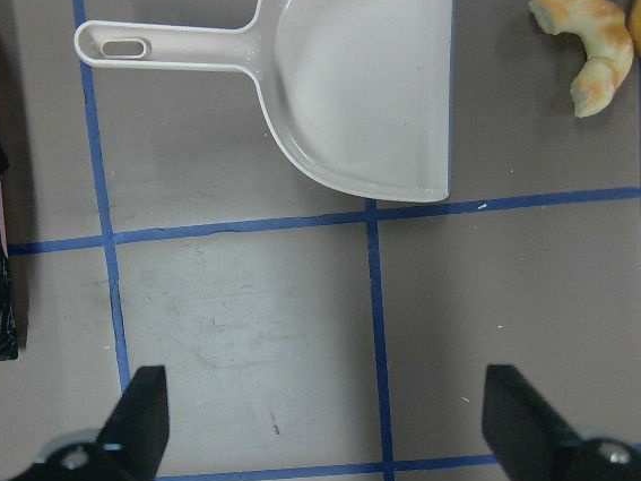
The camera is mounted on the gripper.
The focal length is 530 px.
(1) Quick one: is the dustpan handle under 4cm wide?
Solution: Yes.
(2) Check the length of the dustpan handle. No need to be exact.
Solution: Approx. 13cm.
